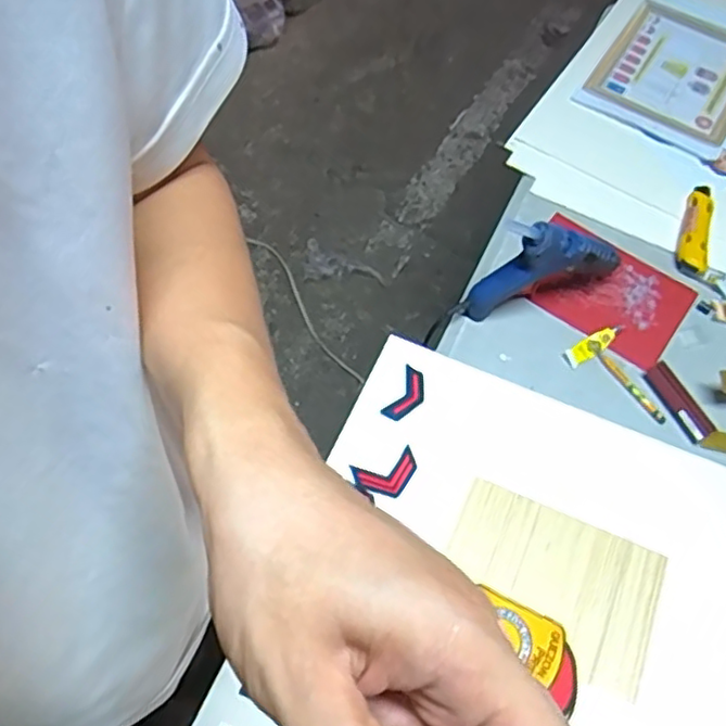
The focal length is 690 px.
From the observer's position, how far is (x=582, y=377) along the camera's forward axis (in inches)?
29.31

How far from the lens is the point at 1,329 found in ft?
0.82

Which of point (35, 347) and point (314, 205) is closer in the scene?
point (35, 347)

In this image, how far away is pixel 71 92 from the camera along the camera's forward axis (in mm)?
229

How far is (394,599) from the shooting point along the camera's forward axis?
179mm

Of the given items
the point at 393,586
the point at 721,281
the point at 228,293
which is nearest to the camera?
the point at 393,586

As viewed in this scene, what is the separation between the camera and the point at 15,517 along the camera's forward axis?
0.983ft

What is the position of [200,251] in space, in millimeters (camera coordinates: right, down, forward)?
(-75, -52, 319)

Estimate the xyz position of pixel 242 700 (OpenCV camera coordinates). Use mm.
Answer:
(-99, 278, 569)

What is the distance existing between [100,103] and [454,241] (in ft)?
4.99

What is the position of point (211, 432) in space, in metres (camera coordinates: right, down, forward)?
(-0.049, 0.022, 0.224)

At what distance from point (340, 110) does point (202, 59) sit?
1688 millimetres

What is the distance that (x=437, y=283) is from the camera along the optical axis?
1.61 m

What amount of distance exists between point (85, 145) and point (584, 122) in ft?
2.77

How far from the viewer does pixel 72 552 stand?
13.78 inches

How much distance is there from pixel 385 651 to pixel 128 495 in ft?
0.71

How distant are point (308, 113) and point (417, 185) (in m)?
0.40

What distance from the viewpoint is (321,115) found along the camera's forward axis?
1917mm

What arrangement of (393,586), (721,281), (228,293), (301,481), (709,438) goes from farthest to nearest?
(721,281)
(709,438)
(228,293)
(301,481)
(393,586)

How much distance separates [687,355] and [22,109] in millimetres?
732

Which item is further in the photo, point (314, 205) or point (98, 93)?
point (314, 205)

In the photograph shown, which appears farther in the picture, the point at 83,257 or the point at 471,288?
the point at 471,288

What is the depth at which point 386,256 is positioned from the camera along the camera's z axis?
1.71m
